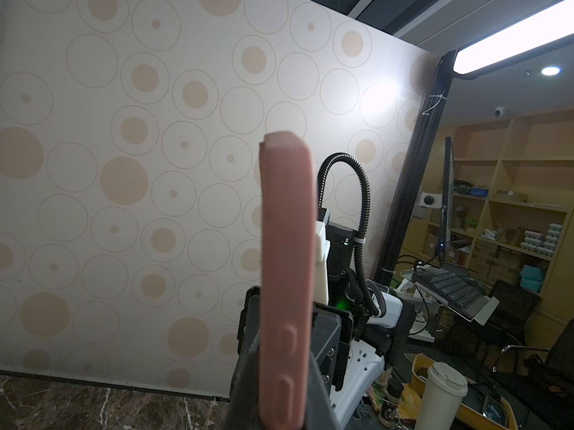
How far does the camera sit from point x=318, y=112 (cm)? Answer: 70.3 centimeters
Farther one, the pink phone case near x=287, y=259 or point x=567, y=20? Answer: Point x=567, y=20
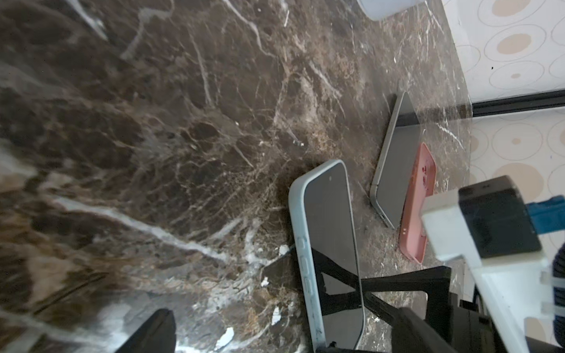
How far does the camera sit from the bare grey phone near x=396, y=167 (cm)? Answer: 30.3 centimeters
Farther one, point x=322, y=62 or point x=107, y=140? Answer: Point x=322, y=62
